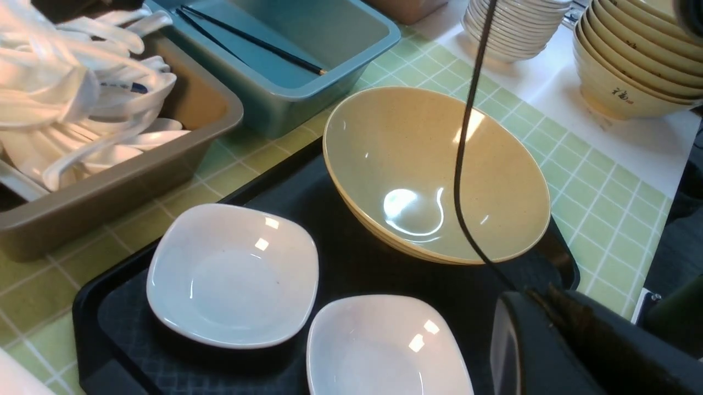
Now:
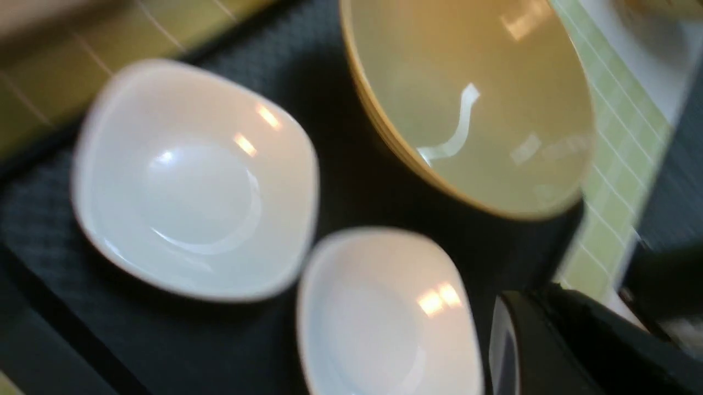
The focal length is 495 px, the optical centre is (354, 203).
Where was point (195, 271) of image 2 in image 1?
[228, 336]
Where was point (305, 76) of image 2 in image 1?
[311, 202]
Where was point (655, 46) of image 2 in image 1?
[640, 139]
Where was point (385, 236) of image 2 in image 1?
[377, 302]
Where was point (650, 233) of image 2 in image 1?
[667, 293]
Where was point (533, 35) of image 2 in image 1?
[485, 143]
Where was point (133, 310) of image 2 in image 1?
[185, 369]
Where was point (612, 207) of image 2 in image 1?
[617, 273]
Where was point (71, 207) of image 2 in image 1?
[145, 302]
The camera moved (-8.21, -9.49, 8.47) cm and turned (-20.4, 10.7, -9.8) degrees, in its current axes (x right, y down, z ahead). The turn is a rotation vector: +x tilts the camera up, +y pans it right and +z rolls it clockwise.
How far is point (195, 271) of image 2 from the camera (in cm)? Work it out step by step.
Same point in image 1: (228, 336)
Lens distortion: small
Corrected for the turn = (228, 336) rotated by (20.4, -10.7, 9.8) degrees = (120, 127)
Parallax in y = 127 - 271 = -144 px
Pixels from centre = 127 - 203 = -76 px
Depth = (focal length * move down - pixels from centre * move ahead) / parallax = (495 * (-9.49) - (-76) * 8.47) / (-144) = (-4697.55 - (-643.72)) / (-144) = -4053.83 / (-144) = 28.2 cm
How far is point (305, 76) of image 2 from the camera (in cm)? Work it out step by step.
Same point in image 1: (311, 202)
Lens distortion: small
Corrected for the turn = (311, 202) rotated by (20.4, -10.7, 9.8) degrees = (225, -2)
Parallax in x = 225 - 305 = -80 px
Pixels from centre = 225 - 354 = -129 px
Depth = (focal length * move right - pixels from centre * move ahead) / parallax = (495 * (-8.21) - (-129) * 8.47) / (-80) = (-4063.95 - (-1092.63)) / (-80) = -2971.32 / (-80) = 37.1 cm
